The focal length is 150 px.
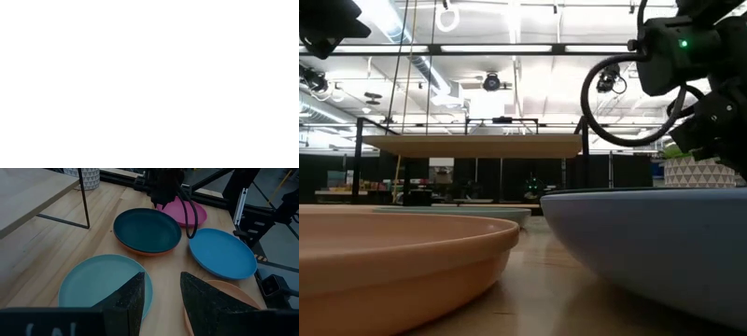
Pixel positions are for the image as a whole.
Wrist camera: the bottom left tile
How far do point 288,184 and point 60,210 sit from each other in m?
4.676

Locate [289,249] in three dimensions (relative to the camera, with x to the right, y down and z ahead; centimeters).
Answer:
(216.4, -6.9, 232.5)

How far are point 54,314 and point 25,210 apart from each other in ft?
0.961

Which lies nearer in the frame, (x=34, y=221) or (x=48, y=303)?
(x=48, y=303)

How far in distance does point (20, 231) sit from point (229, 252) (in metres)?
0.611

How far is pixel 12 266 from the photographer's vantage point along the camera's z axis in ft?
1.090

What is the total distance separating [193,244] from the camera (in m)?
0.468

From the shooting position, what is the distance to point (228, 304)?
0.201 feet

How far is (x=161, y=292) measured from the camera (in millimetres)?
355

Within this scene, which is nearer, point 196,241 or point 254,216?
point 196,241

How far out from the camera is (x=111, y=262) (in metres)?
0.377

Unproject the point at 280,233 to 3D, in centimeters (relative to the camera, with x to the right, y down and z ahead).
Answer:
(227.2, -36.4, 262.6)

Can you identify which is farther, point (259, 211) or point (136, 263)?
point (259, 211)

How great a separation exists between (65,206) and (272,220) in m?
0.917

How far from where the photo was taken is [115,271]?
0.365m

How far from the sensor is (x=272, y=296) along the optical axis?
0.375 m

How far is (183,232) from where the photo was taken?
53.1cm
